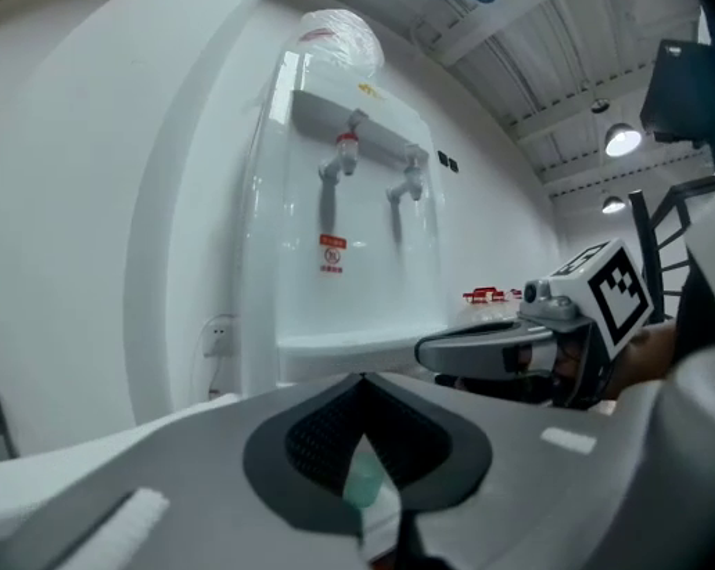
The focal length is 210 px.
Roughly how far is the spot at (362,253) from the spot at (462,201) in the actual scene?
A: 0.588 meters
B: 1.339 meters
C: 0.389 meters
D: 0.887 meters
B

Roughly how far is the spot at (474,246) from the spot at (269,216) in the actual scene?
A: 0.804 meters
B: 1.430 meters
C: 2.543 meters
B

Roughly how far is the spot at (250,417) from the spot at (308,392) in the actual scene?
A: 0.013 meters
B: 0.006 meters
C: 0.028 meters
C

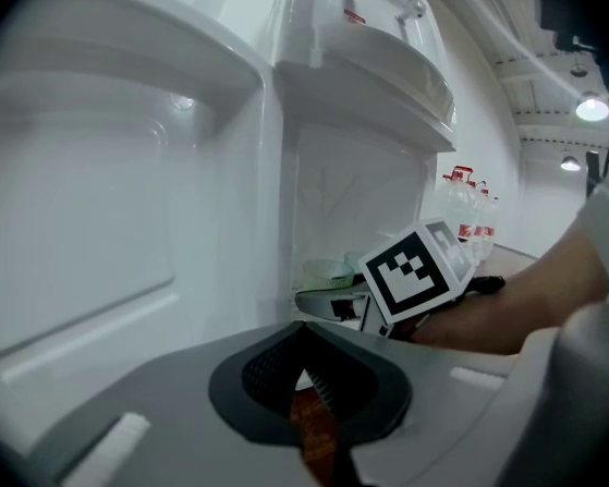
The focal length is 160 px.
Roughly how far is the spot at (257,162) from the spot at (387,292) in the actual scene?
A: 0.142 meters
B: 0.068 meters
A

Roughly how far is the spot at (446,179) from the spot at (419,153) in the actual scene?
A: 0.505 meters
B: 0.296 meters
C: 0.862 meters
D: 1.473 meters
C

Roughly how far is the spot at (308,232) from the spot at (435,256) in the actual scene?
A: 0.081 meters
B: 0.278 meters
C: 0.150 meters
B

